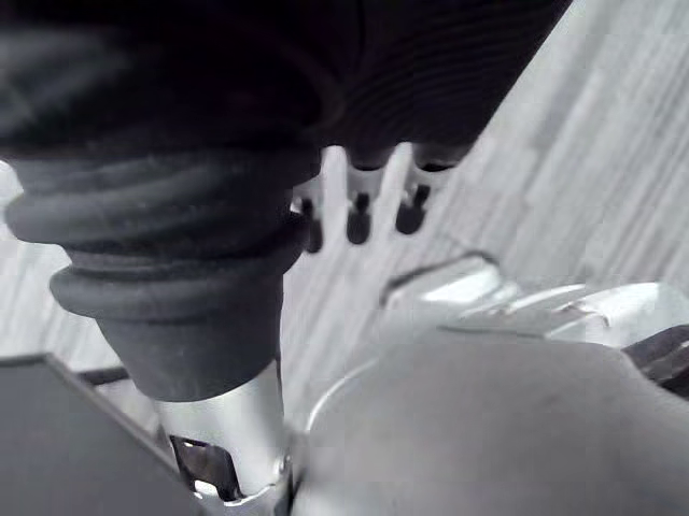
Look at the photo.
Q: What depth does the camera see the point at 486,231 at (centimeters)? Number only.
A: 52
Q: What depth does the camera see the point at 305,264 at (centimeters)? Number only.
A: 64
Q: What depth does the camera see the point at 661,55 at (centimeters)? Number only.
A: 45
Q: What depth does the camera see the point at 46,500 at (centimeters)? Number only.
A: 33
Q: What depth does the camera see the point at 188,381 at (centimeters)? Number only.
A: 7
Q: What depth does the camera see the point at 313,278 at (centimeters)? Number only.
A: 63
